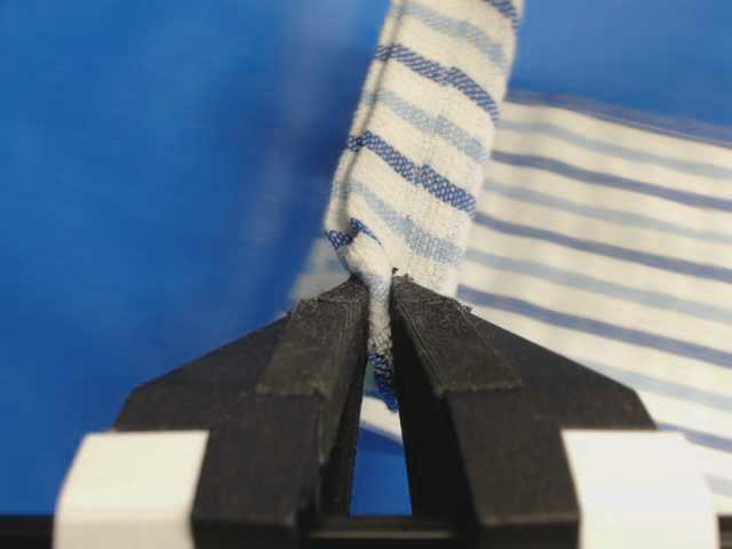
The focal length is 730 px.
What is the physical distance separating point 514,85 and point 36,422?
20.7 centimetres

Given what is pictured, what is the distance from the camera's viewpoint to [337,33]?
293mm

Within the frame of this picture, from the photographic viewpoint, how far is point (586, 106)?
0.880 feet

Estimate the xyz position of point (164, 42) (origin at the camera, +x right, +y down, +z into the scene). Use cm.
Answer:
(-7.8, -9.4, 30.0)

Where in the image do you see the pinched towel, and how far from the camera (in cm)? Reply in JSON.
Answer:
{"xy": [421, 149], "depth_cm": 17.8}

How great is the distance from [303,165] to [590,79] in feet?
0.37

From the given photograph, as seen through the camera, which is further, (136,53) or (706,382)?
(136,53)

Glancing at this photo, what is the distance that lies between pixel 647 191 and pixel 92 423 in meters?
0.20

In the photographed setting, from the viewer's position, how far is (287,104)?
0.916 feet

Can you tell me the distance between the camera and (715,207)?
241mm

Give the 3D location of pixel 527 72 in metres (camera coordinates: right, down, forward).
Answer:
(0.067, -0.076, 0.279)

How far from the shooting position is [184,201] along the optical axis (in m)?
0.26

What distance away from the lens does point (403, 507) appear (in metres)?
0.21

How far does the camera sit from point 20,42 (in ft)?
1.00

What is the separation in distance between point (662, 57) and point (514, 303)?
12.0cm

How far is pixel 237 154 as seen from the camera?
27.1cm
